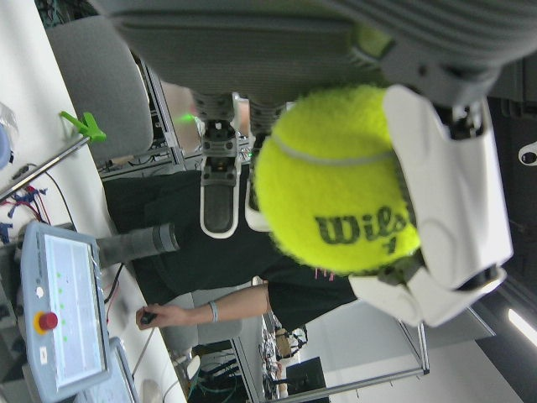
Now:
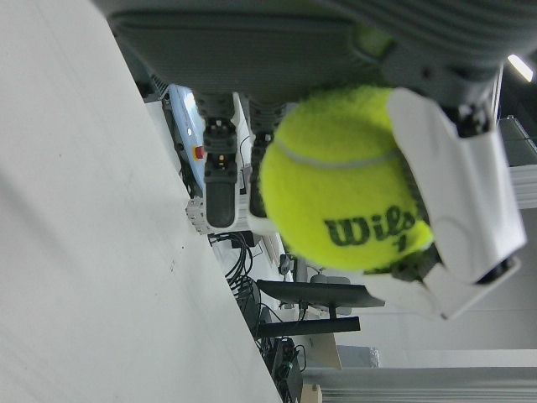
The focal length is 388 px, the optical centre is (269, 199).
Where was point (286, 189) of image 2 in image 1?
moved
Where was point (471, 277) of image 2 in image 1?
on the gripper
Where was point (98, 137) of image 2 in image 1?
out of view
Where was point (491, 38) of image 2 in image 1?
on the gripper
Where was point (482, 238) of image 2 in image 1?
moved
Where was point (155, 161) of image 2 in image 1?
out of view
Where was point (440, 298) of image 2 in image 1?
on the gripper
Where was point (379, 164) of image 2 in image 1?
moved
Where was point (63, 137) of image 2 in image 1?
out of view
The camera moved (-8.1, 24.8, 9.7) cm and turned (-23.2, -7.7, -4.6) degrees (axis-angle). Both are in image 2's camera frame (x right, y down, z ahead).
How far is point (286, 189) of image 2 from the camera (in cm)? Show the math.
Match in image 1: it moved, so can't triangulate
Depth ≈ 11.7 cm
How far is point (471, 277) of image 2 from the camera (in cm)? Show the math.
Match in image 1: it moves with the camera, so can't triangulate
Depth ≈ 9.8 cm
